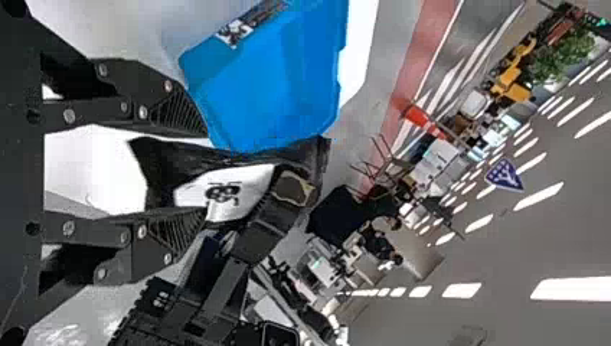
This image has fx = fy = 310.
**Question:** which of the spot at column 533, row 58 and the spot at column 255, row 146 does the camera see from farther away
**Answer:** The spot at column 533, row 58

**Question:** Along the viewing direction, how far away is the spot at column 118, row 170?
**Answer:** 1.4 ft

**Question:** checking depth order, the spot at column 340, row 303 or the spot at column 420, row 320 nearer the camera?
**Answer:** The spot at column 420, row 320

